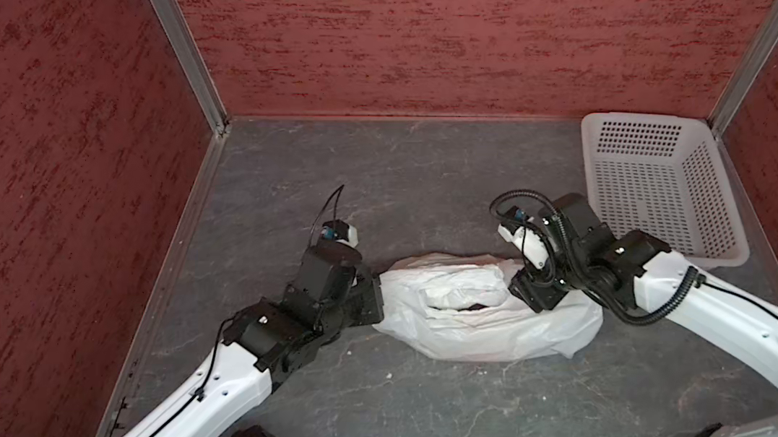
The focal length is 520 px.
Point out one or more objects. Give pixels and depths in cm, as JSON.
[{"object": "white perforated plastic basket", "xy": [670, 171], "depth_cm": 114.4}]
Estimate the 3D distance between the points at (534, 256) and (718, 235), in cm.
43.2
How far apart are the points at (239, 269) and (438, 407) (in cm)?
45.1
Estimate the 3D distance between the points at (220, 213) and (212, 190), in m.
0.089
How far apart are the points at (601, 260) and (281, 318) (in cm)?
36.8
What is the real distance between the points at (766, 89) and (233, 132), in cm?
118.9
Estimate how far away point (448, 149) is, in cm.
119.3
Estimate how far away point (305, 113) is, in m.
1.266
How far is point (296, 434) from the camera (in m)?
0.805
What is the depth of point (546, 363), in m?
0.877
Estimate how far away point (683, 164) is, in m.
1.132
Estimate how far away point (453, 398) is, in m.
0.838
